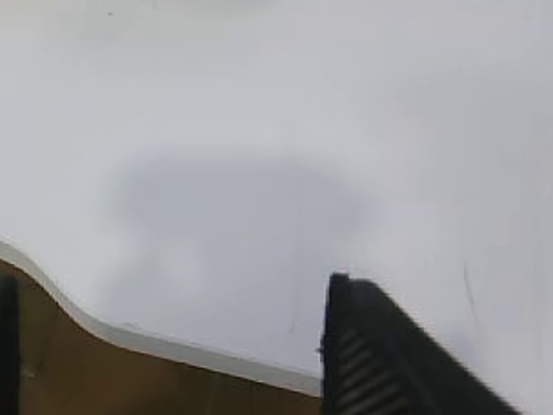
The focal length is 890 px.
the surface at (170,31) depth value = 41.9 cm.
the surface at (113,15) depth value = 42.0 cm.
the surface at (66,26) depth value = 41.3 cm.
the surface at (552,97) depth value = 42.1 cm.
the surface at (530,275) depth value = 36.9 cm.
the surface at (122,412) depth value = 118.3 cm.
